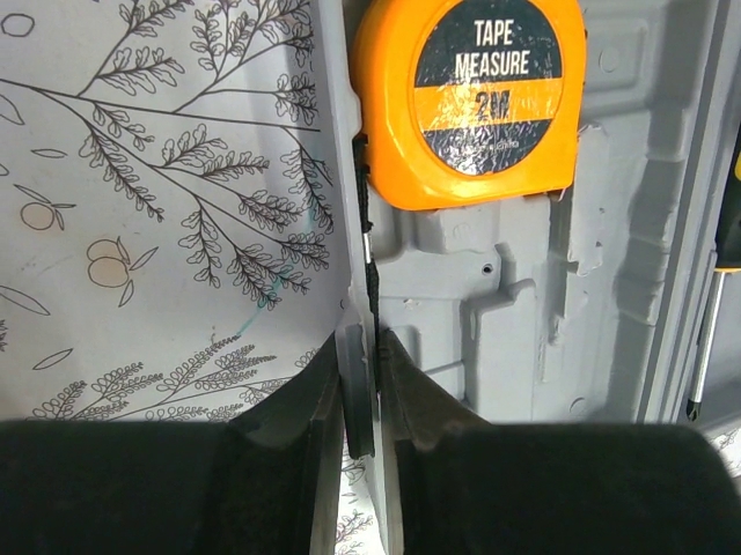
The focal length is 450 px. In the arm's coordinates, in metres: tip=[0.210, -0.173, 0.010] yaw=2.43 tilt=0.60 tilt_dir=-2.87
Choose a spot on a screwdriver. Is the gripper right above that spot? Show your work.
Screwdriver: pixel (724, 239)
Going straight down, the gripper lands at: (360, 337)
Offset right in the image ≈ 0.132 m
Offset up in the image ≈ 0.028 m
Image right, in the arm's axes = (cos(yaw), sin(yaw)) = (cos(2.43), sin(2.43)) = (-0.757, 0.653)
Image up, in the arm's axes = (-sin(yaw), cos(yaw)) = (-0.653, -0.757)
Move = offset right · image right + offset up · image up = 0.132 · (-0.757, 0.653) + 0.028 · (-0.653, -0.757) = (-0.118, 0.065) m
New position = tip + move = (0.210, -0.173) + (-0.118, 0.065) = (0.092, -0.108) m
Length of the move = √((-0.118)² + 0.065²) = 0.135 m
Lined up (within 0.02 m)? 0.135 ≥ 0.02, so no
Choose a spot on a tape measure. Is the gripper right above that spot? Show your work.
Tape measure: pixel (469, 86)
Going straight down, the gripper lands at: (360, 337)
Offset right in the image ≈ 0.018 m
Offset up in the image ≈ 0.077 m
Image right, in the arm's axes = (cos(yaw), sin(yaw)) = (cos(2.43), sin(2.43)) = (-0.757, 0.653)
Image up, in the arm's axes = (-sin(yaw), cos(yaw)) = (-0.653, -0.757)
Move = offset right · image right + offset up · image up = 0.018 · (-0.757, 0.653) + 0.077 · (-0.653, -0.757) = (-0.064, -0.047) m
New position = tip + move = (0.210, -0.173) + (-0.064, -0.047) = (0.146, -0.220) m
Length of the move = √((-0.064)² + (-0.047)²) = 0.079 m
Lined up (within 0.02 m)? 0.079 ≥ 0.02, so no
